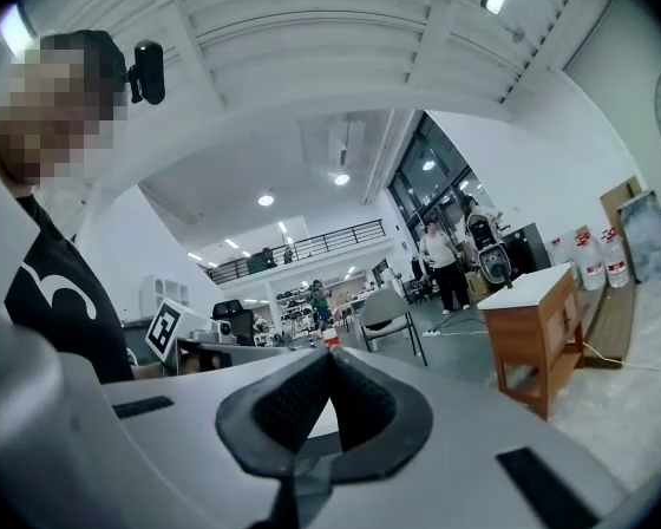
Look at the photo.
What depth would a depth sensor at the camera report for the spot at (372, 131)? [m] Digits only. Answer: 4.65
Of the spot at (246, 185) and the spot at (267, 110), which one is farther from the camera? Answer: spot at (246, 185)
Which one is deeper in the image, the spot at (453, 236) or the spot at (208, 126)? Answer: spot at (453, 236)
